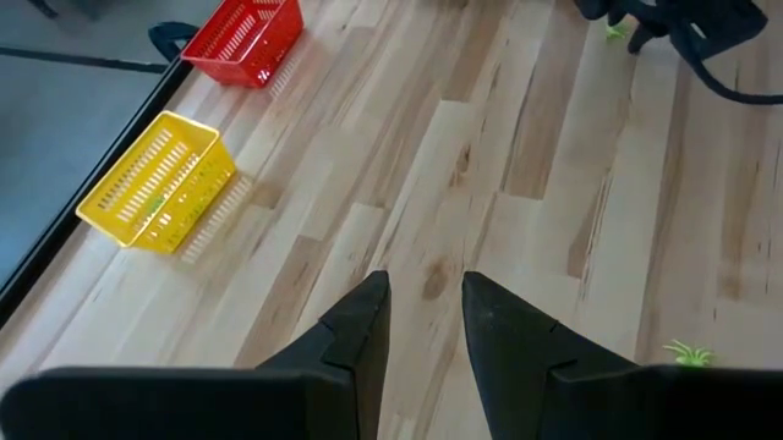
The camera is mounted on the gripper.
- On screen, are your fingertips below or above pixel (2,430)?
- above
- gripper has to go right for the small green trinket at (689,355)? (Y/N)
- Y
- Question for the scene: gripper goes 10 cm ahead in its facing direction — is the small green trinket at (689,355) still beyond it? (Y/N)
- Y
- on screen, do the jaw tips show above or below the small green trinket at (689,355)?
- above
